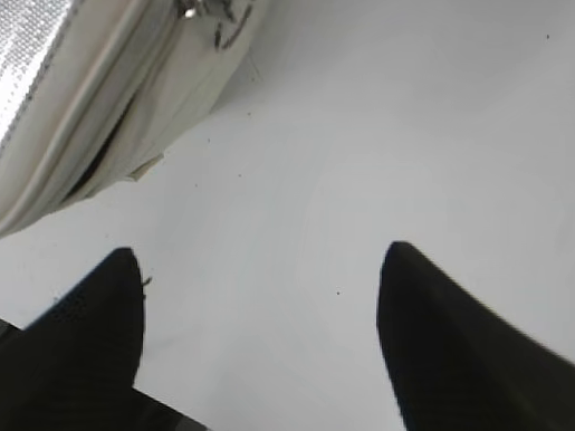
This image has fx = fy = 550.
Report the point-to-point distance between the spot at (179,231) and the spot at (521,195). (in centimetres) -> Around 18.4 centimetres
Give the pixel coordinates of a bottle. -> I can't answer that: there isn't a bottle in the photo.
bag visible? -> Yes
